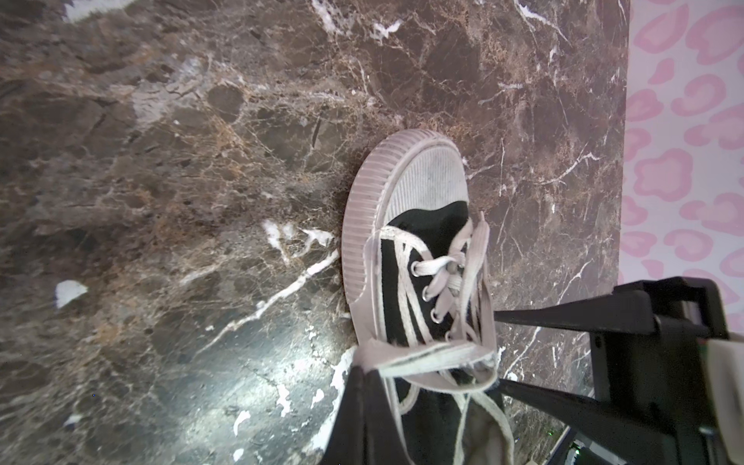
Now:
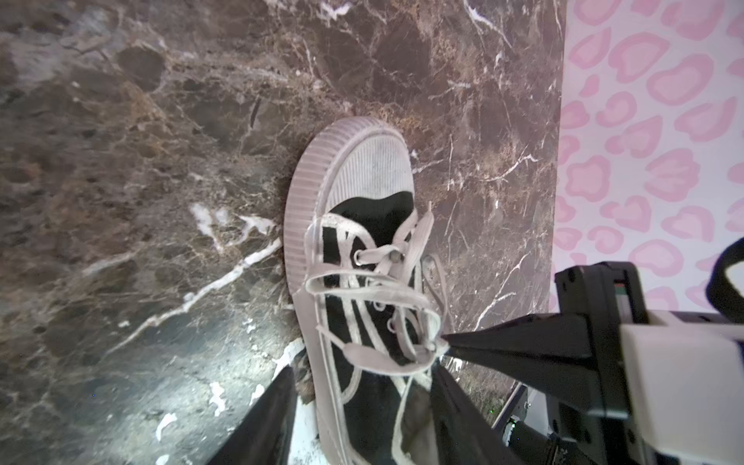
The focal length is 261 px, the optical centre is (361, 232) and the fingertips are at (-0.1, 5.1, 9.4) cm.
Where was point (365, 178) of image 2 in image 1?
[421, 190]
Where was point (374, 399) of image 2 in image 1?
[433, 413]
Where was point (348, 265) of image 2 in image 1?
[406, 276]
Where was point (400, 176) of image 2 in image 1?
[455, 185]
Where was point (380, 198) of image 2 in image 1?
[435, 209]
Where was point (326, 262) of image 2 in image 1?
[384, 273]
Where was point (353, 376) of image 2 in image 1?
[411, 388]
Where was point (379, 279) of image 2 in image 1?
[437, 291]
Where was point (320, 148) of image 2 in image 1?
[377, 163]
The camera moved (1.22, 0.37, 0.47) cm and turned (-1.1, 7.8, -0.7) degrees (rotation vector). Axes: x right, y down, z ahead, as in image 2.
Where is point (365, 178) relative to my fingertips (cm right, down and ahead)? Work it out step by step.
Match in image 1: (421, 190)
Lens distortion: small
Corrected for the turn = (421, 190) rotated by (1.1, -7.8, 0.7) degrees = (385, 186)
Parallax in x = 385 - 365 = 20 px
Pixels from centre = 385 - 361 = 24 px
Depth = (focal length × move right - pixels from centre × move ahead) / parallax = (261 × 1.22 - 24 × 0.47) / 20 = (318.42 - 11.28) / 20 = 307.14 / 20 = 15.4 cm
Right of the camera ≈ 0.2 cm
Down from the camera ≈ -3.0 cm
From the fingertips = (right, down, depth) - fingertips = (0.2, -3.0, 15.4) - (-0.1, 5.1, 9.4) = (0.3, -8.1, 6.0) cm
If I closed now, would that point be between the fingertips? no
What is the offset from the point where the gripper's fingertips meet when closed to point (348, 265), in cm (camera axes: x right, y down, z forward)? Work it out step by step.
Match in image 1: (406, 276)
Lens distortion: small
Corrected for the turn = (406, 276) rotated by (1.1, -7.8, 0.7) degrees = (369, 271)
Parallax in x = 369 - 348 = 21 px
Pixels from centre = 369 - 361 = 8 px
Depth = (focal length × move right - pixels from centre × move ahead) / parallax = (261 × 1.22 - 8 × 0.47) / 21 = (318.42 - 3.76) / 21 = 314.66 / 21 = 15.0 cm
Right of the camera = (x - centre x) × depth / focal length = (348 - 361) × 15.0 / 261 = -0.7 cm
Down from the camera = (y - centre y) × depth / focal length = (265 - 232) × 15.0 / 261 = 1.9 cm
From the fingertips = (right, down, depth) - fingertips = (-0.7, 1.9, 15.0) - (-0.1, 5.1, 9.4) = (-0.6, -3.2, 5.6) cm
If I closed now, would that point be between the fingertips? no
